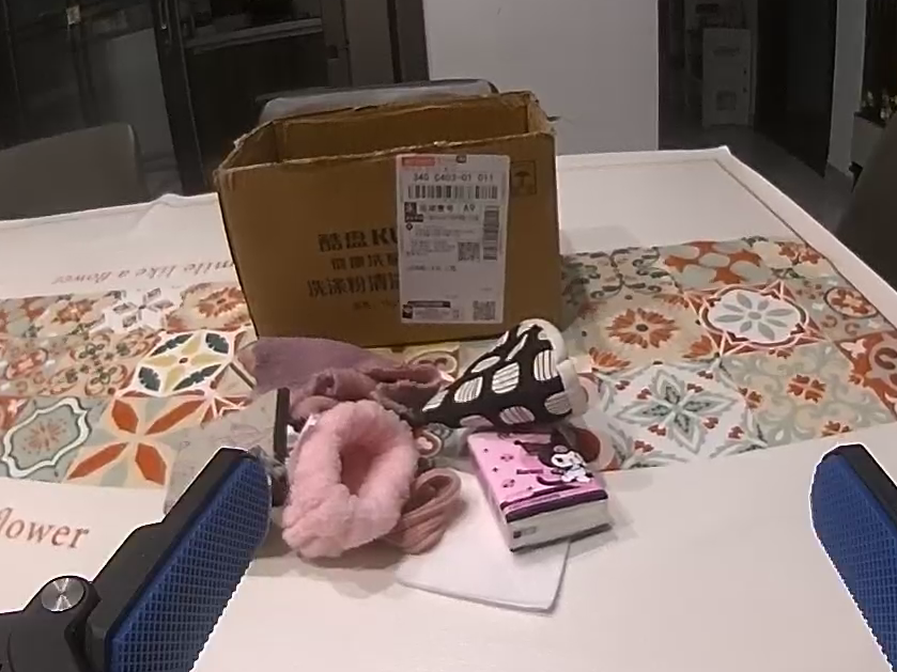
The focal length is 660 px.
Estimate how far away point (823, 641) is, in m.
0.237
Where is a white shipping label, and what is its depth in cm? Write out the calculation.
Location: (450, 194)
Opposite edges: (398, 238), (505, 238)
Apparent size = 505 - 398 = 107 px
Actual size ≈ 7.2 cm
Depth = focal length × actual size / apparent size = 660 × 7.2 / 107 = 44.4 cm
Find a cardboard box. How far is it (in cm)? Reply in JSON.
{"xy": [313, 214], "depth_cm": 41.9}
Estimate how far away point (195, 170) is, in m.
1.727
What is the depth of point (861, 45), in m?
2.380
